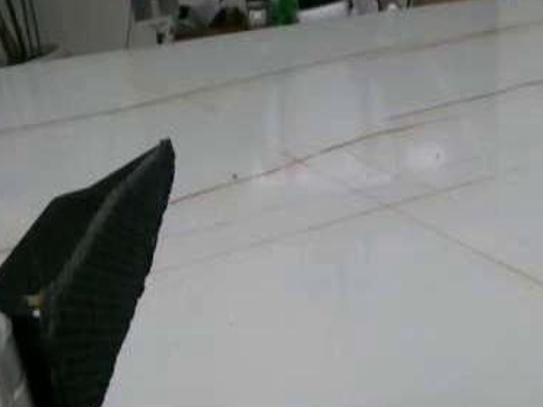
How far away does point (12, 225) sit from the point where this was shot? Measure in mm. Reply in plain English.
I'd estimate 506 mm.

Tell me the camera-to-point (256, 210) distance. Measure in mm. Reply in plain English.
Approximately 435 mm.

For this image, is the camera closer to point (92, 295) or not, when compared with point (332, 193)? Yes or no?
Yes

